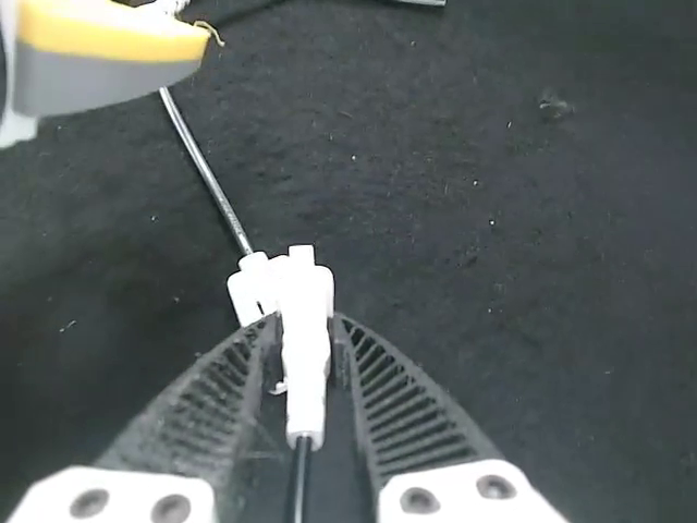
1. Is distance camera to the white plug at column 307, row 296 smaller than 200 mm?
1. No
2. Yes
2.
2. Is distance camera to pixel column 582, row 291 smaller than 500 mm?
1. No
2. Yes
2.
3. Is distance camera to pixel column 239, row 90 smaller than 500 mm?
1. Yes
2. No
1.
